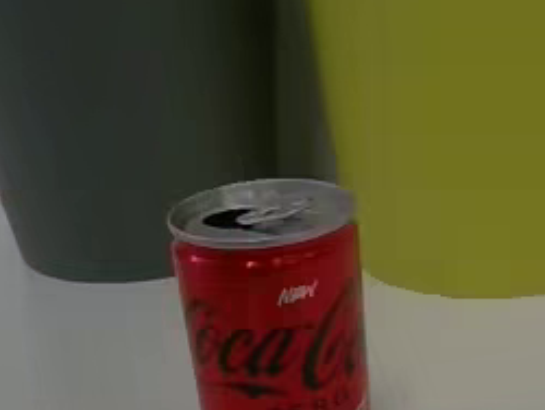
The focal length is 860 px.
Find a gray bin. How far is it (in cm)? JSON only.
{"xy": [99, 25], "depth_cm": 39.6}
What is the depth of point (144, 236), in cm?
45.3
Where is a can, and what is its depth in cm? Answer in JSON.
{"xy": [275, 365], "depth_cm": 22.9}
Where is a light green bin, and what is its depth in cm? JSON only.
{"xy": [495, 1], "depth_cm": 34.9}
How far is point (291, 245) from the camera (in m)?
0.215
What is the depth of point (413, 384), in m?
0.353
